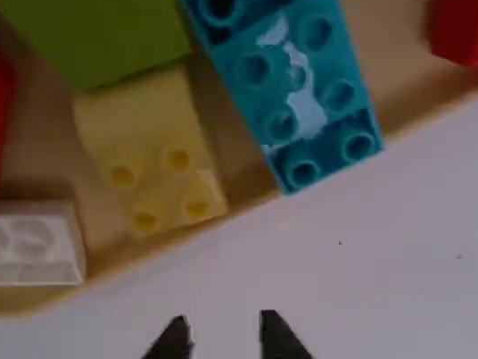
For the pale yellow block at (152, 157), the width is 3 centimetres.
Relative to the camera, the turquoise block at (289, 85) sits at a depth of 9 centimetres.
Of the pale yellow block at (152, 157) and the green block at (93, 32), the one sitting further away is the pale yellow block.
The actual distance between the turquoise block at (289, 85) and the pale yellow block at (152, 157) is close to 4 centimetres.
